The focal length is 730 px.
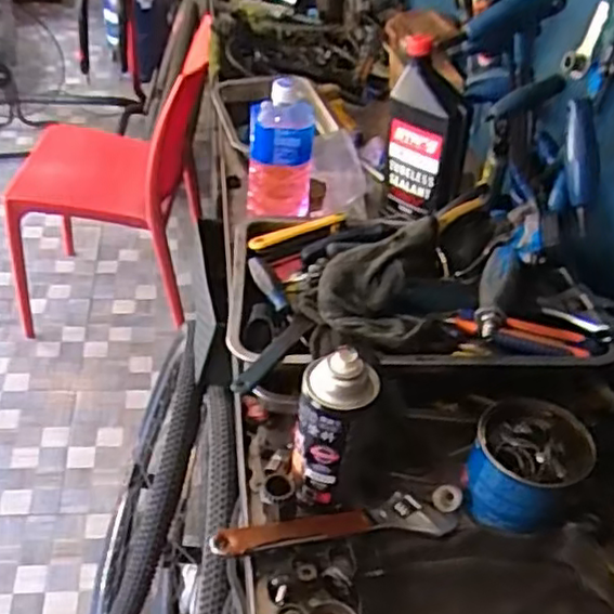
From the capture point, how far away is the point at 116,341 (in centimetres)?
208.7

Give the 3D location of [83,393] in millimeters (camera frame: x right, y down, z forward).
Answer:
(-613, 238, 1947)

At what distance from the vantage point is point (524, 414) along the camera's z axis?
690mm

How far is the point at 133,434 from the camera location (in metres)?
1.83

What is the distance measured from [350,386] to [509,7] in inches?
18.76

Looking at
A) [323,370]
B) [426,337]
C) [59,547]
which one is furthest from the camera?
[59,547]

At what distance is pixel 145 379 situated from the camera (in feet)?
6.54

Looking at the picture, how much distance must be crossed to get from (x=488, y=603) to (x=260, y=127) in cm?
60.8

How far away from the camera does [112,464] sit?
68.96 inches

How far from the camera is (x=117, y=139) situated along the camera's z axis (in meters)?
2.09

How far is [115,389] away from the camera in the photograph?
1.96 meters

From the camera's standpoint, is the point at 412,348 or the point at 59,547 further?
the point at 59,547

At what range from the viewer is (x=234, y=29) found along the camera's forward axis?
1636 millimetres

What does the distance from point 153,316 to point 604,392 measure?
1.61m

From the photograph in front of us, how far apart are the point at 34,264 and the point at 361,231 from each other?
1.76m

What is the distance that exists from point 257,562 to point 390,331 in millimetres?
254

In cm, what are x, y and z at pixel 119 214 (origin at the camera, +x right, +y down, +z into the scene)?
(-49.5, -24.0, 191.1)

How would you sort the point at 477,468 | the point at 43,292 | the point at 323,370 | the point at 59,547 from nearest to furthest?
1. the point at 323,370
2. the point at 477,468
3. the point at 59,547
4. the point at 43,292

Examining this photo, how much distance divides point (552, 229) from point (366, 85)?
73.2 centimetres

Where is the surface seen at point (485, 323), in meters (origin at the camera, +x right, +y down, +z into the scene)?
(0.165, 0.017, 0.692)

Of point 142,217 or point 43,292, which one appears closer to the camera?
point 142,217

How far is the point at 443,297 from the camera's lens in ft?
2.56

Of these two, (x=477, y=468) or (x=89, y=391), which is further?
(x=89, y=391)
